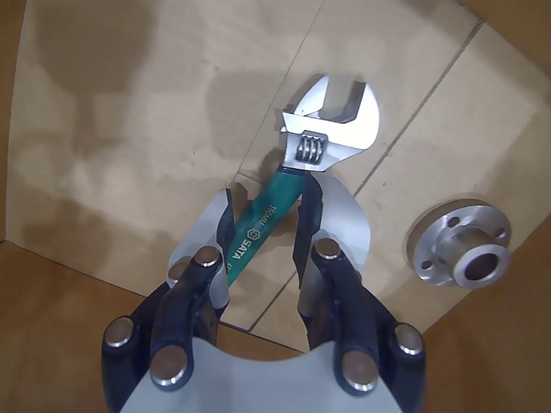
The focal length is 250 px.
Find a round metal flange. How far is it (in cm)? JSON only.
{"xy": [461, 247], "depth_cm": 12.3}
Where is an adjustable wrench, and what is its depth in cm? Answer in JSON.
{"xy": [329, 127], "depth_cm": 11.0}
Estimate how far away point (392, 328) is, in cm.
6.7
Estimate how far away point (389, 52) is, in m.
0.101
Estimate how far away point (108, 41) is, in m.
0.103
